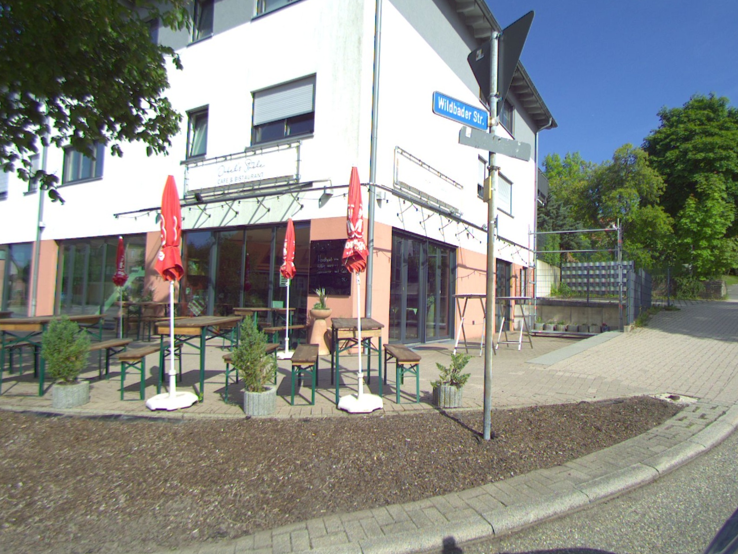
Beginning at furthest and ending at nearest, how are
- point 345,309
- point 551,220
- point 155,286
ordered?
point 551,220
point 155,286
point 345,309

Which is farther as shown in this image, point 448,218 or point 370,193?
point 448,218

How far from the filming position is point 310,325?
8.77 metres

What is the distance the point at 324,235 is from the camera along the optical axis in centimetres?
892

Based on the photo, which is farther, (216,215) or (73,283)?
(73,283)

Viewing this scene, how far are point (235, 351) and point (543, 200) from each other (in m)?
17.3

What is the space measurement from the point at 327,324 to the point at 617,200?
2102 centimetres

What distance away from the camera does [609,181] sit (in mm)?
24890

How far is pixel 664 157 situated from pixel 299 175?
26354 millimetres

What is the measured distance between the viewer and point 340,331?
4608 mm

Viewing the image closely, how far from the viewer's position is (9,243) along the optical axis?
16.8m

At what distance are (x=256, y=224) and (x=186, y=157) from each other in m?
3.11

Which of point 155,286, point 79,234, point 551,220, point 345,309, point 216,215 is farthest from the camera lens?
point 551,220

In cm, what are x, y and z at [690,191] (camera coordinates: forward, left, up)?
(2589, -1824, 469)

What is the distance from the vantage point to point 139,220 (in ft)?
40.9

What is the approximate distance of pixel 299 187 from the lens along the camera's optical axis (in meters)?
9.40

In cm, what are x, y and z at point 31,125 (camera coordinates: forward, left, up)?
(609, 432, 187)

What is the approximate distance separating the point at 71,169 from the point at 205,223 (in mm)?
7970

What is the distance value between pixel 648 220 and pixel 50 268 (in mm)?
26674

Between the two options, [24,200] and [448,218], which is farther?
[24,200]

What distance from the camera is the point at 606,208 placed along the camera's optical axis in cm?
2451

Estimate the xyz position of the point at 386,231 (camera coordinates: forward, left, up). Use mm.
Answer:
(9479, -356, 890)

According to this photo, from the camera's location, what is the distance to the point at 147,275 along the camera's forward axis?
39.6ft
